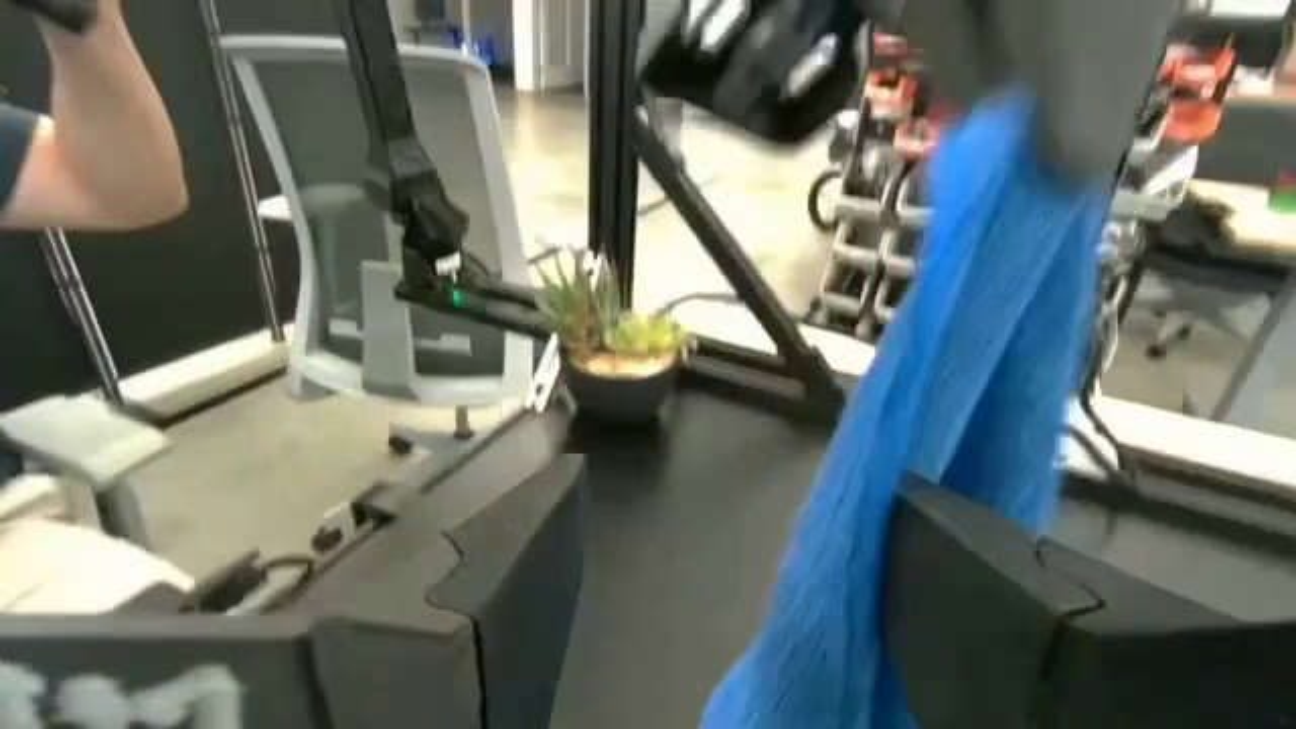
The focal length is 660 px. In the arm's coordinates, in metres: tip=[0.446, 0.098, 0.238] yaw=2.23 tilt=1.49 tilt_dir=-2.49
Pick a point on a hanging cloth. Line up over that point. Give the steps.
Hanging cloth: at (922, 406)
Going straight down, the gripper lands: below the image
Gap right in the image ≈ 0.027 m
Gap up in the image ≈ -0.009 m (measured parallel to the ground, though from here the point appears above the landing spot)
Image right, in the arm's axes = (cos(yaw), sin(yaw)) = (cos(2.23), sin(2.23)) = (-0.612, 0.790)
Image up, in the arm's axes = (-sin(yaw), cos(yaw)) = (-0.790, -0.612)
Move = gap right × image right + gap up × image up = 0.027 × (-0.612, 0.790) + (-0.009) × (-0.790, -0.612) = (-0.009, 0.027) m
Goal = tip + move = (0.446, 0.098) + (-0.009, 0.027) = (0.437, 0.125) m
Distance to move = √((-0.009)² + 0.027²) = 0.028 m
Lined up before moving (within 0.02 m)? 0.028 ≥ 0.02, so no
